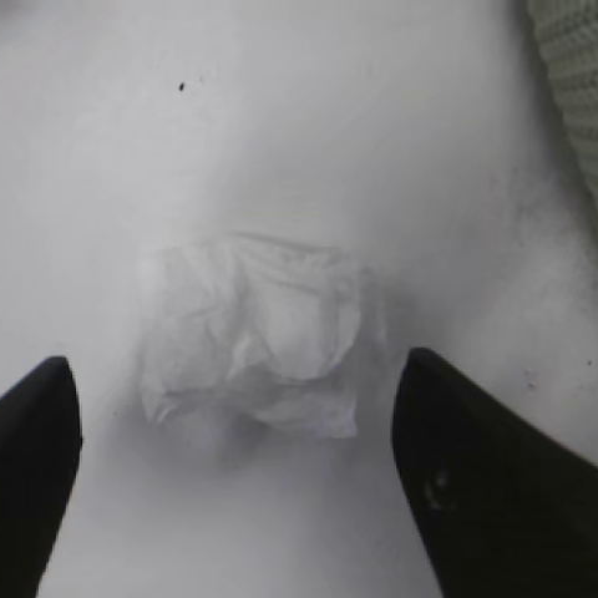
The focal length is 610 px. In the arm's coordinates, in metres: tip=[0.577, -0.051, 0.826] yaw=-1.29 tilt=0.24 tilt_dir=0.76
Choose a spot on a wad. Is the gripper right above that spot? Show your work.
Wad: at (253, 330)
Where the gripper would land: (250, 352)
Offset right in the image: about 0.001 m
Offset up in the image: about 0.006 m
Image right, in the arm's axes = (cos(yaw), sin(yaw)) = (cos(-1.29), sin(-1.29)) = (0.277, -0.961)
Image up, in the arm's axes = (-sin(yaw), cos(yaw)) = (0.961, 0.277)
Move = offset right * image right + offset up * image up = 0.001 * (0.277, -0.961) + 0.006 * (0.961, 0.277) = (0.006, 0.001) m
Goal = tip + move = (0.577, -0.051) + (0.006, 0.001) = (0.583, -0.050) m
Length of the move = sqrt(0.006^2 + 0.001^2) = 0.006 m
Lined up (within 0.02 m)? 0.006 < 0.02, so yes
